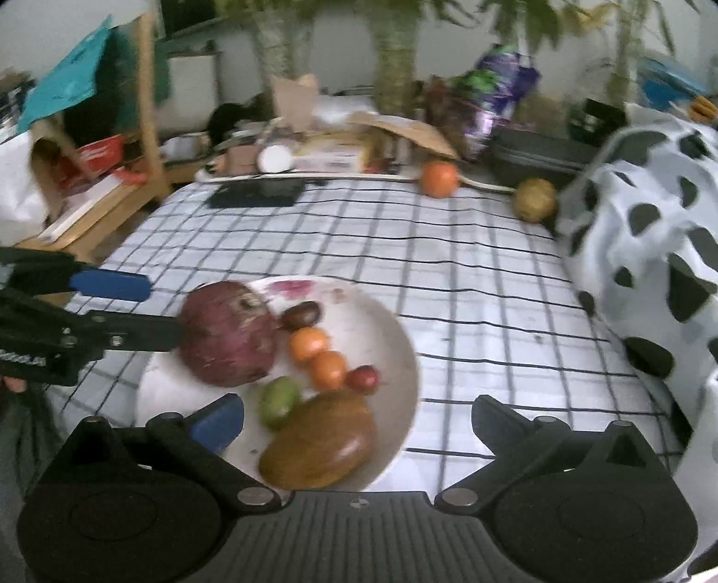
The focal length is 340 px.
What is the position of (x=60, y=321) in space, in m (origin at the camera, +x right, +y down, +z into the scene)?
(-0.124, 0.010, 0.105)

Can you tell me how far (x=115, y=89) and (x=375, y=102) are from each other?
2.592ft

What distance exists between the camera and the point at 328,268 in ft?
1.16

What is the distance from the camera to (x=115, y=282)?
0.607ft

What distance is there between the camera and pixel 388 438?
0.621 feet

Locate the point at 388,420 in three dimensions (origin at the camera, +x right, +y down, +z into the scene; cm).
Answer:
(1.8, 8.0, 20.5)

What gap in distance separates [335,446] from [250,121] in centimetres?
88.9

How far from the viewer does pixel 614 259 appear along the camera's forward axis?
0.28m

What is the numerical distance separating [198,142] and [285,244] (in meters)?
0.79

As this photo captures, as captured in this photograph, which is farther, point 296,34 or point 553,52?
point 553,52

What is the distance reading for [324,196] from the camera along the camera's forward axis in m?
0.47

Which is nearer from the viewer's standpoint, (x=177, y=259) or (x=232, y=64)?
(x=177, y=259)

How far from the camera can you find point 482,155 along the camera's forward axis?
1.592 feet

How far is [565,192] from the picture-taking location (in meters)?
0.39

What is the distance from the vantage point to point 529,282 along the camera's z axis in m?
0.32

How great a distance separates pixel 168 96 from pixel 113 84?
0.19 meters

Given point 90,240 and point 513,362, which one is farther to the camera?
point 90,240

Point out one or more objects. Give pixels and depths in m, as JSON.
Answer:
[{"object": "dark plum", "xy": [302, 315], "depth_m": 0.263}, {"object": "brown mango", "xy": [319, 447], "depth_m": 0.172}, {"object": "wooden chair", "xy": [111, 199], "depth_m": 0.698}, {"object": "white plate", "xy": [396, 361], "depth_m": 0.237}, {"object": "green fruit", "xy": [280, 402], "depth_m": 0.210}, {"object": "large purple-red fruit", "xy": [229, 334], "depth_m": 0.203}]
